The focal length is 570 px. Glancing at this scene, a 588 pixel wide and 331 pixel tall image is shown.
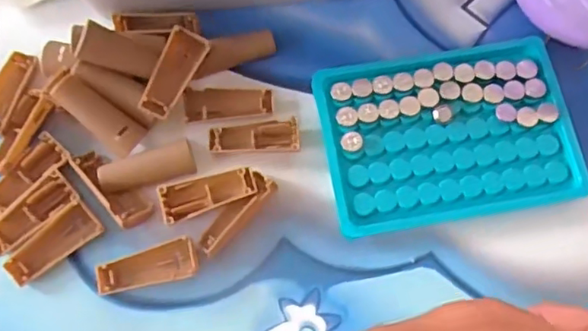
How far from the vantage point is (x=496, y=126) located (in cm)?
30.8

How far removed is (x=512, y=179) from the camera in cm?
29.9

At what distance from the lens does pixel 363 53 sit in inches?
13.34

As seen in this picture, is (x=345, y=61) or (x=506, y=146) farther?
(x=345, y=61)

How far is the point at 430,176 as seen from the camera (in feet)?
0.988

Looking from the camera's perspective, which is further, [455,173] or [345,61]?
[345,61]

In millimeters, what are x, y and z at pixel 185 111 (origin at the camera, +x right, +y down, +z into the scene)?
(-60, -30, 322)

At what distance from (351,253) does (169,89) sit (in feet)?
0.430

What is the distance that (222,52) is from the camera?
1.068 ft

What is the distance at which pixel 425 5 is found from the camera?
0.347 metres

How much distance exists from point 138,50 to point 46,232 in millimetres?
110

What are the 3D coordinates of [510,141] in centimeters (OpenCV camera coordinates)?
(11.7, -1.3, 30.5)

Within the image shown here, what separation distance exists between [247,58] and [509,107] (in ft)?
0.487

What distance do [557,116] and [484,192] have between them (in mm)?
58

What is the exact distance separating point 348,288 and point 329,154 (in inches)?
2.77

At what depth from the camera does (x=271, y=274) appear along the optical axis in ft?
0.979

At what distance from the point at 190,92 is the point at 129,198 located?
0.068 metres

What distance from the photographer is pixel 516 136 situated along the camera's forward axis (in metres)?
0.306

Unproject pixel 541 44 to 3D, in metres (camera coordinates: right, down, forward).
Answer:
(0.140, -0.069, 0.319)

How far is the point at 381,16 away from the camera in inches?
13.54
